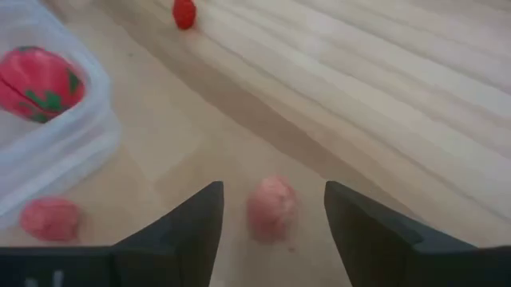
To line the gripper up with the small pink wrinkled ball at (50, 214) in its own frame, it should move 11.6 centimetres left and 2.5 centimetres down.
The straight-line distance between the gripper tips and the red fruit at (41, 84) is 16.6 centimetres.
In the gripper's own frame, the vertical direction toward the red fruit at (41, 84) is up.
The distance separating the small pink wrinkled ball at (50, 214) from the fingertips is 12.0 centimetres.
